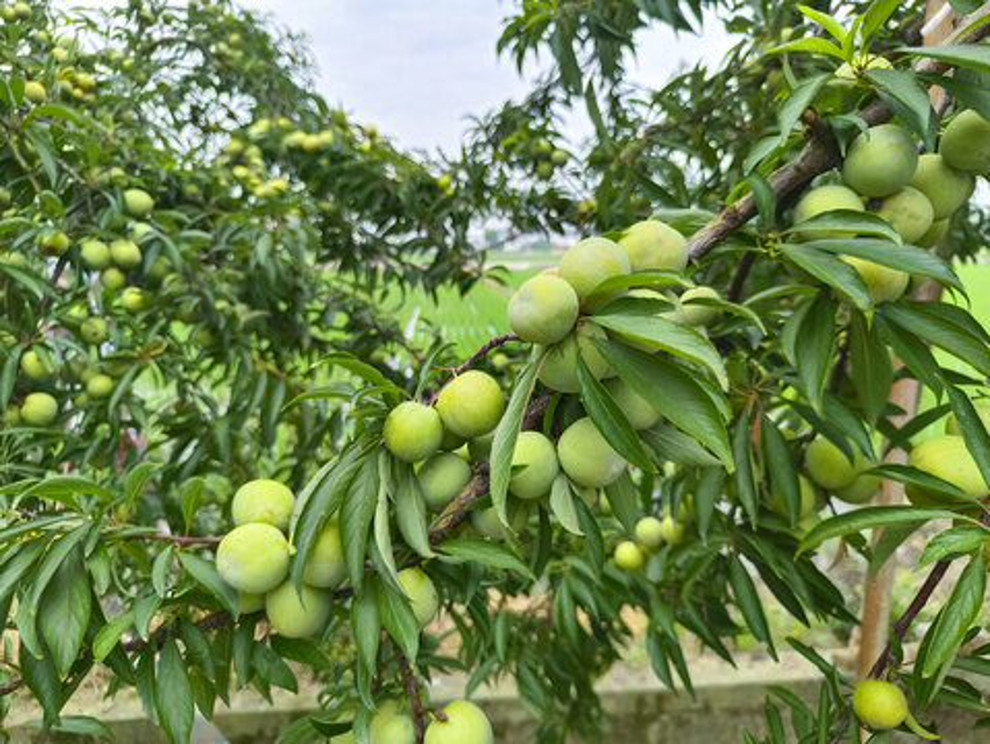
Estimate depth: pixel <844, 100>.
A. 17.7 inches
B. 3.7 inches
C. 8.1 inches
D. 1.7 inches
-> A
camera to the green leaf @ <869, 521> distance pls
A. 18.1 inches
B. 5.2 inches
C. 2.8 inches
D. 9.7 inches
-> A
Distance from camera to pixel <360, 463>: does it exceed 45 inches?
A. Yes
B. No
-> B
